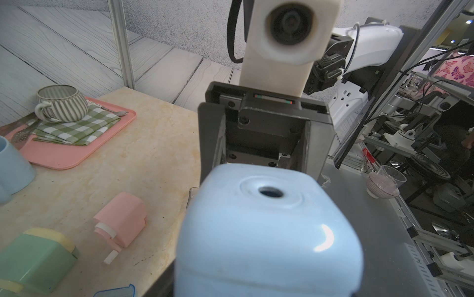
Q1. Along the viewing direction, how far away is the pink sharpener?
Options: 28.7 centimetres | 44.4 centimetres
A1. 28.7 centimetres

Q2. How much lateral travel brings the tool tip in line with the pink sharpener?
Options: left 20.8 centimetres | right 20.8 centimetres
A2. left 20.8 centimetres

